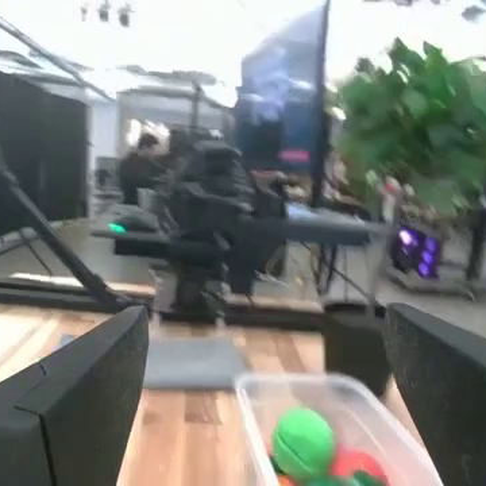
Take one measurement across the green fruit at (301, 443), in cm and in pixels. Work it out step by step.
Real size ≈ 4.7 cm
Edge pixels: (274, 430), (332, 459)
Apparent size = √((332 − 274)² + (459 − 430)²) = 65 px
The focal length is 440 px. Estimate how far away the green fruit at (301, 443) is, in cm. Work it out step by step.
Depth = focal length × real size / apparent size = 440 × 4.7 / 65 = 31.8 cm
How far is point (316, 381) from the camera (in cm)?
40.7
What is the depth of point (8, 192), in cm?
68.1
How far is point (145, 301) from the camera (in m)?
0.74
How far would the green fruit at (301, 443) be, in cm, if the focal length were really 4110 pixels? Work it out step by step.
Depth = focal length × real size / apparent size = 4110 × 4.7 / 65 = 297.2 cm
